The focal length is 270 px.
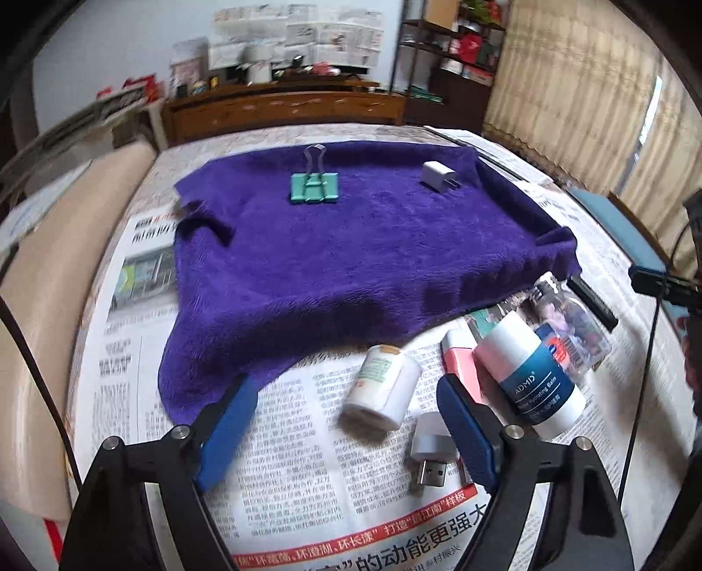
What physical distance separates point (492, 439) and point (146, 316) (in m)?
0.20

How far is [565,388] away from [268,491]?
0.520 ft

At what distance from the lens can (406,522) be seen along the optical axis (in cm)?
9.4

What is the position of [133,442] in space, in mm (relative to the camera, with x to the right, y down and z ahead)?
(-116, 75, 98)

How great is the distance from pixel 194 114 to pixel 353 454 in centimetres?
208.6

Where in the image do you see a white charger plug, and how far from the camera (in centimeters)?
(439, 176), 25.8 centimeters

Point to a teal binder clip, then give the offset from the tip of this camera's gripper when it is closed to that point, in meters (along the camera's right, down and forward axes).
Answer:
(315, 187), offset (-0.028, -0.141, 0.096)

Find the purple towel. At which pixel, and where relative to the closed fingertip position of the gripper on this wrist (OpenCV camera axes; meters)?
[351,264], offset (0.004, -0.064, 0.055)

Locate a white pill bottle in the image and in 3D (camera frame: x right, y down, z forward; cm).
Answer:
(382, 398), at (1.5, 3.8, 10.7)

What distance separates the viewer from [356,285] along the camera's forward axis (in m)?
0.13

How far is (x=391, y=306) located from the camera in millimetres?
132

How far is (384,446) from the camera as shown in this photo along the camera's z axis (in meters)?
0.12

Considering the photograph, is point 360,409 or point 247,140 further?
point 247,140

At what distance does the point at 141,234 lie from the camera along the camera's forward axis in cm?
20.0

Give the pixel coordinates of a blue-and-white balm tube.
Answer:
(533,374)

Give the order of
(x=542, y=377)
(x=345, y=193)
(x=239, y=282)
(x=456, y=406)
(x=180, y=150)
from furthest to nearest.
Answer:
1. (x=180, y=150)
2. (x=345, y=193)
3. (x=239, y=282)
4. (x=542, y=377)
5. (x=456, y=406)

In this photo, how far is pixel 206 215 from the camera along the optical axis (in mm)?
150

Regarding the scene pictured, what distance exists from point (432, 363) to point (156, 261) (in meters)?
0.22

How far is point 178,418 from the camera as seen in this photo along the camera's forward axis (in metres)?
0.11

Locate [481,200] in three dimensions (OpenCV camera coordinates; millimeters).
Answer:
(161, -125, 276)

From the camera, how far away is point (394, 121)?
1833 mm

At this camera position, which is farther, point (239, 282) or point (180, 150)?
point (180, 150)
